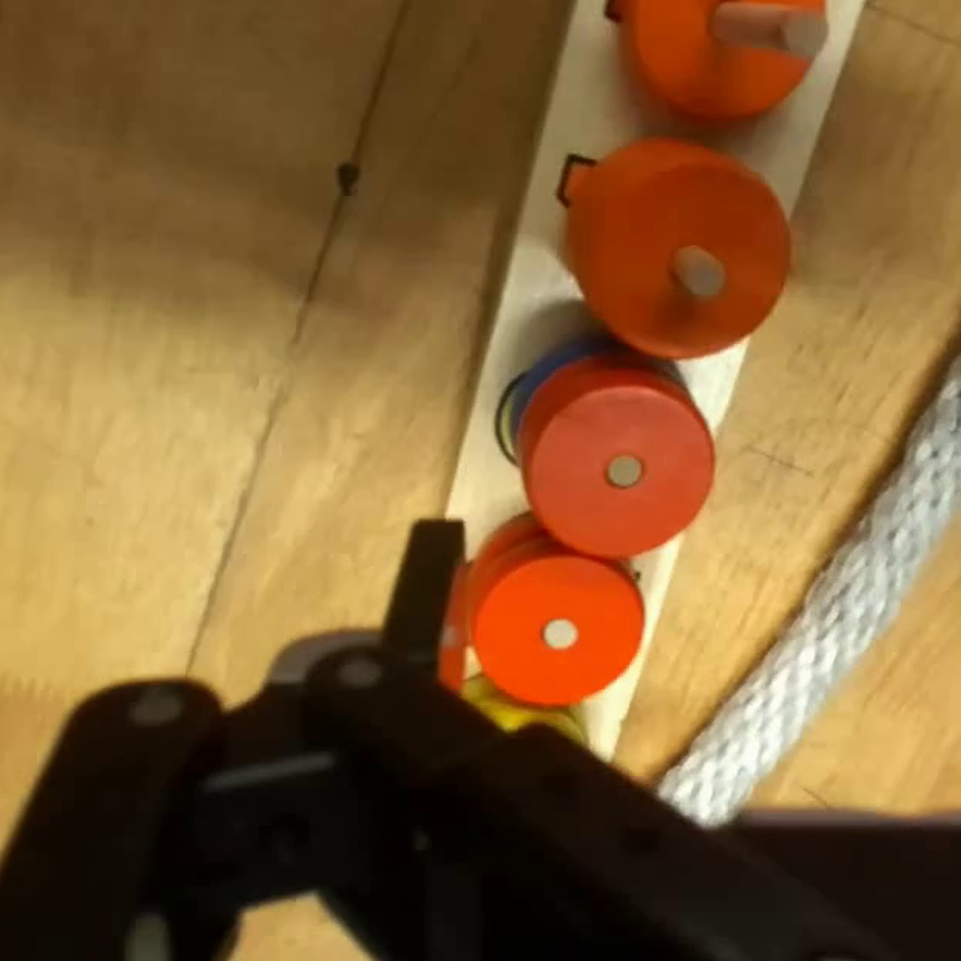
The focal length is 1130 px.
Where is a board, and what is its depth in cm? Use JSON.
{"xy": [599, 114], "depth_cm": 22.0}
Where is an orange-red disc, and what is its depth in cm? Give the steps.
Position in the image: (613, 426)
Edge pixels: (520, 435), (712, 483)
Size in pixels = sqrt((712 - 520)^2 + (483 - 435)^2) = 198 px
True size ≈ 3.7 cm
Depth = focal length * true size / size in pixels = 1130 * 3.7 / 198 = 21.1 cm
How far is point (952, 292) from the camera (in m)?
0.25
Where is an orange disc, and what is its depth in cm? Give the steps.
Position in the image: (674, 215)
Edge pixels: (570, 209), (782, 291)
Size in pixels = sqrt((782 - 570)^2 + (291 - 209)^2) = 227 px
True size ≈ 4.1 cm
Depth = focal length * true size / size in pixels = 1130 * 4.1 / 227 = 20.4 cm
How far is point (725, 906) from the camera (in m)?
0.07
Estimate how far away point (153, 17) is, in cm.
21.0
